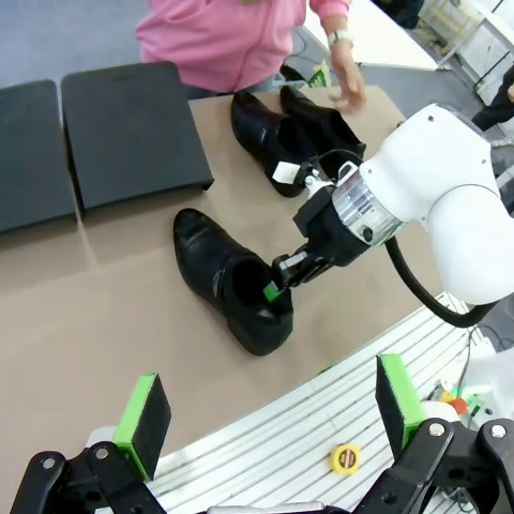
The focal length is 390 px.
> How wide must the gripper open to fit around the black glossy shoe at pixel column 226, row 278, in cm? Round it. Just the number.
10
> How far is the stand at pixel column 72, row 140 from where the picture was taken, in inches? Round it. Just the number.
21
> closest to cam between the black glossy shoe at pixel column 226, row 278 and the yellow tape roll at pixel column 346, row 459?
black glossy shoe
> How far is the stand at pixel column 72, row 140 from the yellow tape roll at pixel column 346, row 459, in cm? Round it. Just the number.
74
